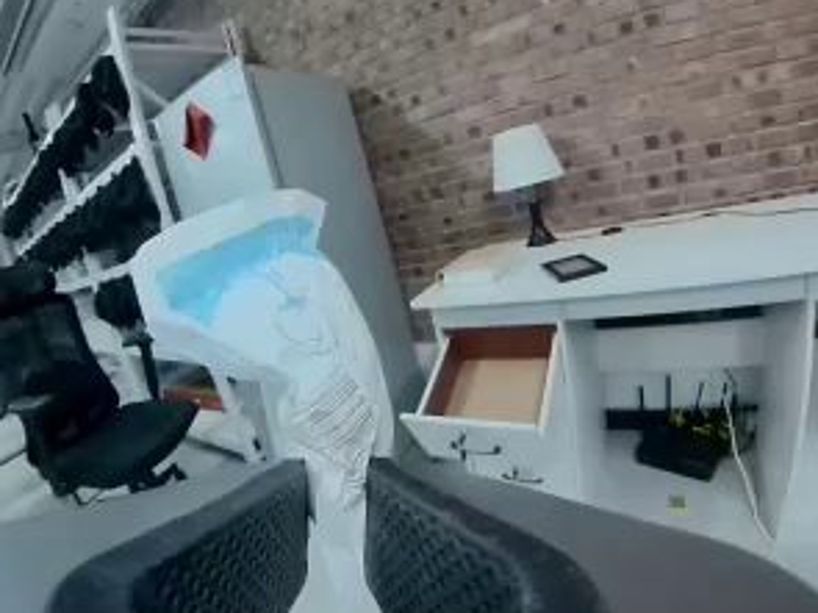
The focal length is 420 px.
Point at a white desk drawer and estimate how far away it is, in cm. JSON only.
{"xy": [494, 384], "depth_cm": 99.6}
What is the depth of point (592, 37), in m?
1.094
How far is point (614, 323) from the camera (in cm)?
120.3
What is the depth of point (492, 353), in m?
1.050
